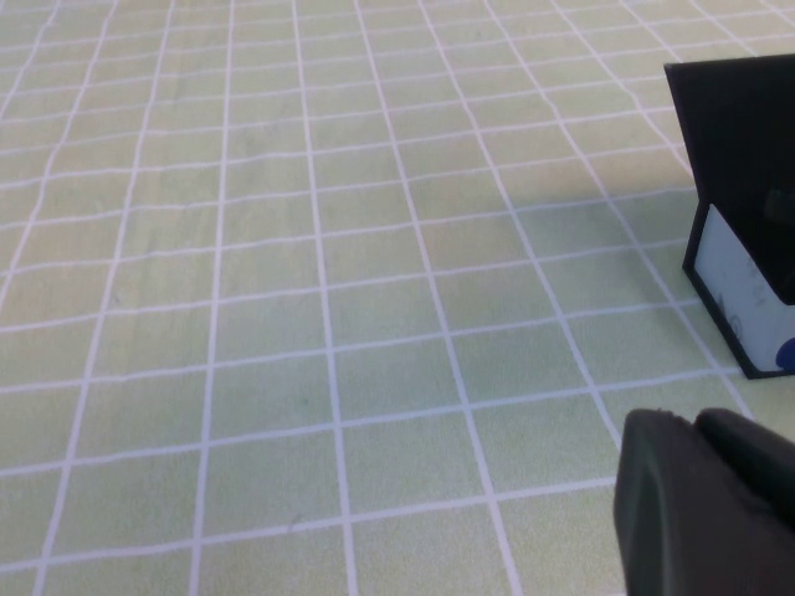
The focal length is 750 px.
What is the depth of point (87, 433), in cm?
28.4
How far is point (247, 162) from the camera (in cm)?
42.0
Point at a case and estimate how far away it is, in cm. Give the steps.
Location: (743, 162)
Edges: (729, 60), (755, 378)
Apparent size = √((755 − 729)² + (378 − 60)²) = 319 px
True size ≈ 11.7 cm
Depth = focal length × true size ÷ apparent size = 750 × 11.7 ÷ 319 = 27.5 cm
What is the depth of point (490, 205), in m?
0.37
